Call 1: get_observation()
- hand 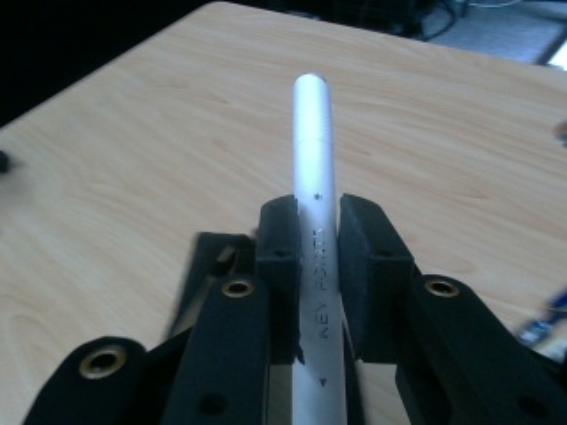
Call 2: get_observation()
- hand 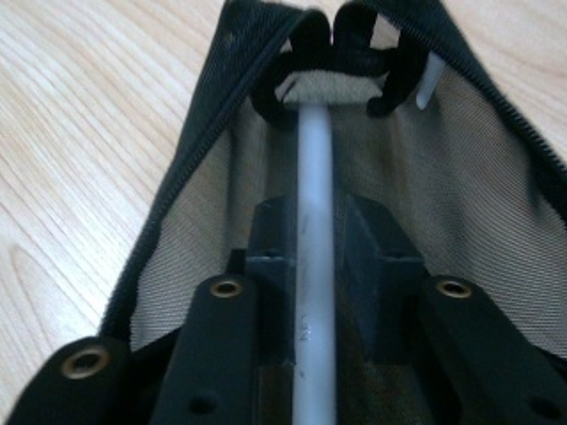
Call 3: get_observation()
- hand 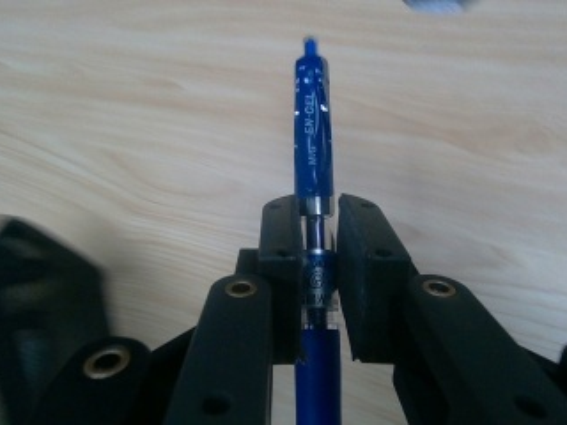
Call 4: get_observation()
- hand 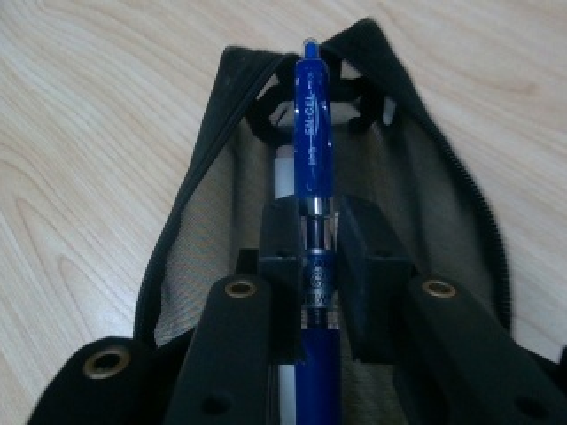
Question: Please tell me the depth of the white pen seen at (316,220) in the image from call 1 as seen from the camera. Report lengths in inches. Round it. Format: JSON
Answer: {"estimate_in": 4}

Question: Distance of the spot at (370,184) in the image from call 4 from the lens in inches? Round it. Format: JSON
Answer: {"estimate_in": 7}

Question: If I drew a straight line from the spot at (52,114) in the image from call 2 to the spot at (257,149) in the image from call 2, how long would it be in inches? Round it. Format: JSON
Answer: {"estimate_in": 4}

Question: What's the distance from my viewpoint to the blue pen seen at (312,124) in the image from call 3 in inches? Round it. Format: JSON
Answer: {"estimate_in": 4}

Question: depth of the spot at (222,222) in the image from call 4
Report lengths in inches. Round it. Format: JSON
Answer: {"estimate_in": 7}

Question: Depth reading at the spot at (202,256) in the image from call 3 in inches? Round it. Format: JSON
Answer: {"estimate_in": 7}

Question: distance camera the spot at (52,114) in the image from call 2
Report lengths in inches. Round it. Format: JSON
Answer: {"estimate_in": 7}

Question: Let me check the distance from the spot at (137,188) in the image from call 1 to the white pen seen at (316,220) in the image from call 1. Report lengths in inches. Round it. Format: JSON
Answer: {"estimate_in": 12}

